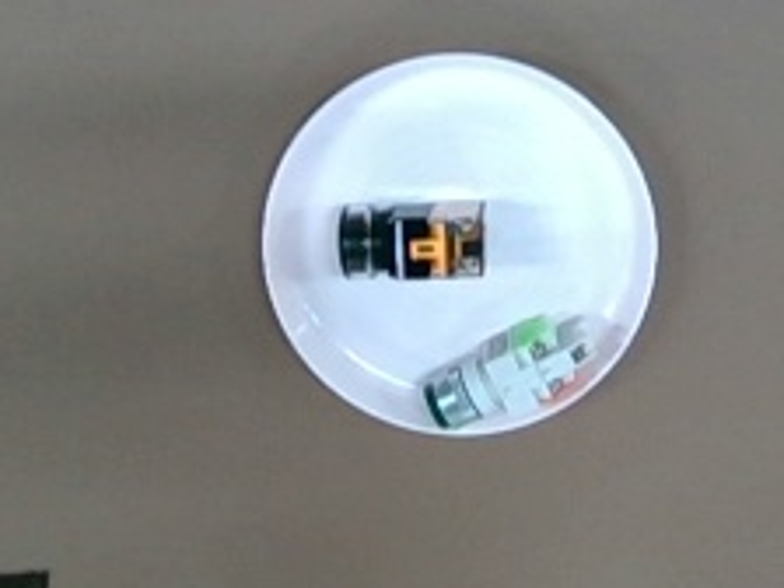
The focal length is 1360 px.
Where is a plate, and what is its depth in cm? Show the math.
Pixel: (442, 127)
Opposite edges: (322, 107), (597, 382)
Size in pixels = sqrt((597 - 322)^2 + (382 - 107)^2) = 389 px
Real size ≈ 18.3 cm
Distance from the camera = focal length * real size / size in pixels = 1360 * 18.3 / 389 = 64.0 cm
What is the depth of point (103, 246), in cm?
65.2
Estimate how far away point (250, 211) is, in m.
0.650
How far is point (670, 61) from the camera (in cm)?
63.9
